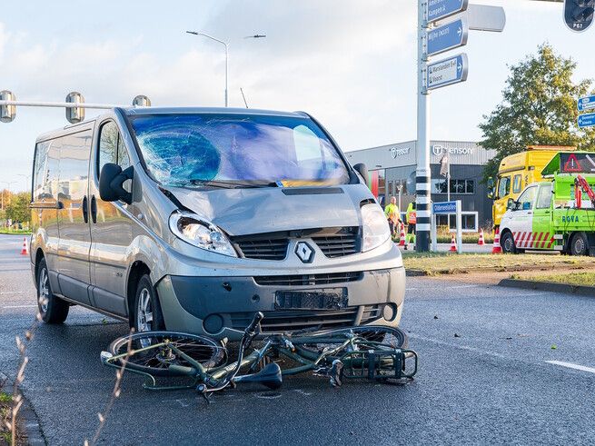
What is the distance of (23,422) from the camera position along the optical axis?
480 centimetres

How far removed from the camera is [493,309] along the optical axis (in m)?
10.5

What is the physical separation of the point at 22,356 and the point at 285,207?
344cm

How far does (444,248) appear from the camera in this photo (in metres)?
30.4

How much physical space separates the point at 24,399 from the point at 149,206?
1.60m

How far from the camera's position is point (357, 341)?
5.92 metres

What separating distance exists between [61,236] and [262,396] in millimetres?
3958

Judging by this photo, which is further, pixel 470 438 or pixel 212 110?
pixel 212 110

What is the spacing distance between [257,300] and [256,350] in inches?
12.9

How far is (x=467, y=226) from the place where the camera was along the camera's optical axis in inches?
2684

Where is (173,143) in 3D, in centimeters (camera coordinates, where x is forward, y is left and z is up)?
(680, 97, 63)

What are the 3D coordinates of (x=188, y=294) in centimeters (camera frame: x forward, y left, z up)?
(573, 72, -47)

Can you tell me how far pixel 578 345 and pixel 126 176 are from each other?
4103mm

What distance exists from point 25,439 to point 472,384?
2.91 m

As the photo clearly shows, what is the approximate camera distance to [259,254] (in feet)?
19.1

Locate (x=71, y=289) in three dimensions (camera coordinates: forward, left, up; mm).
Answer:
(8270, 2162, -634)

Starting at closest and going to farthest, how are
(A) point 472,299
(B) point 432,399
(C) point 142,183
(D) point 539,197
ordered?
(B) point 432,399 → (C) point 142,183 → (A) point 472,299 → (D) point 539,197

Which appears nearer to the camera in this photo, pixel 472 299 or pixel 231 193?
pixel 231 193

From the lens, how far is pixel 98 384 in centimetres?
599

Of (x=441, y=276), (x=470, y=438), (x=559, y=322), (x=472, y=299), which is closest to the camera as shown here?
(x=470, y=438)

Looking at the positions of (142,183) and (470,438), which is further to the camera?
(142,183)

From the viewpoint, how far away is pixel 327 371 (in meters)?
5.66

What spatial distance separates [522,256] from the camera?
19718 mm
